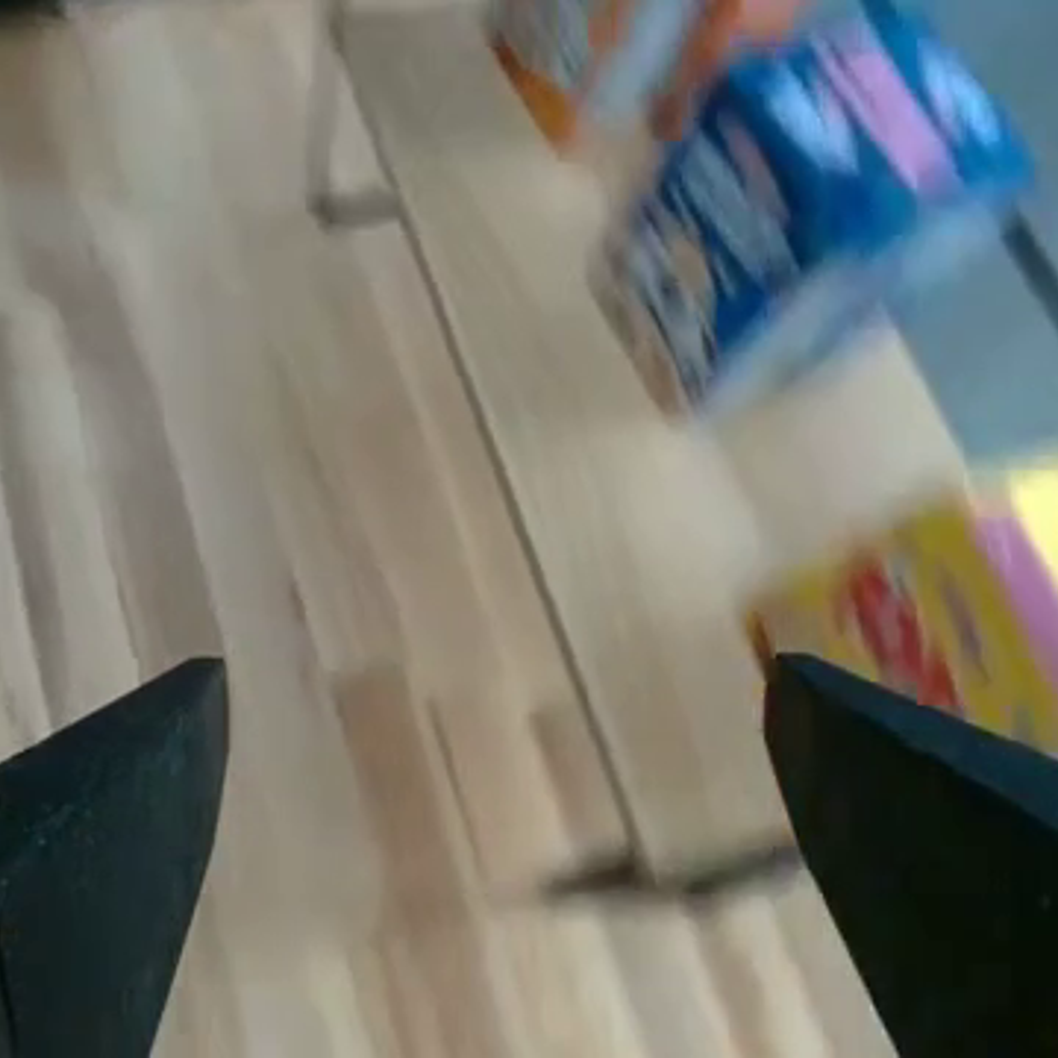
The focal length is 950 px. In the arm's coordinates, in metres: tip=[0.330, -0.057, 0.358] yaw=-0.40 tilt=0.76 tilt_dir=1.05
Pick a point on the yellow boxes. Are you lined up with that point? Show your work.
Yellow boxes: pixel (1050, 615)
Where the gripper would land, going straight down: (345, 870)
Offset right in the picture: about 0.160 m
Offset up in the picture: about 0.047 m
Picture right, in the arm's axes = (cos(yaw), sin(yaw)) = (cos(-0.40), sin(-0.40)) = (0.921, -0.389)
Picture up, in the arm's axes = (-sin(yaw), cos(yaw)) = (0.389, 0.921)
Move = offset right * picture right + offset up * picture up = 0.160 * (0.921, -0.389) + 0.047 * (0.389, 0.921) = (0.166, -0.019) m
Target = tip + move = (0.330, -0.057) + (0.166, -0.019) = (0.496, -0.076) m
Length of the move = sqrt(0.166^2 + (-0.019)^2) = 0.167 m
Lined up (within 0.02 m)? 0.167 >= 0.02, so no
